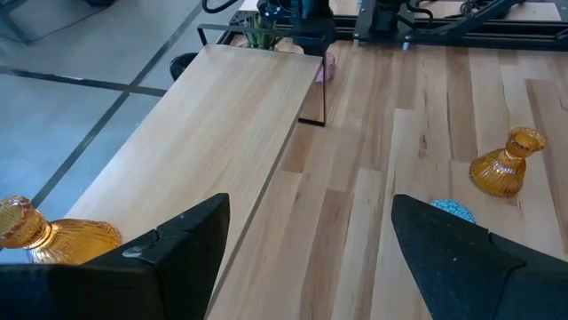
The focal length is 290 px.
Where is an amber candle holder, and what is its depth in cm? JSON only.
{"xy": [498, 169], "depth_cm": 40.5}
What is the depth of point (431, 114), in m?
0.52
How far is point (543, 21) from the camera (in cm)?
59.2
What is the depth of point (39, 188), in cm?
150.2
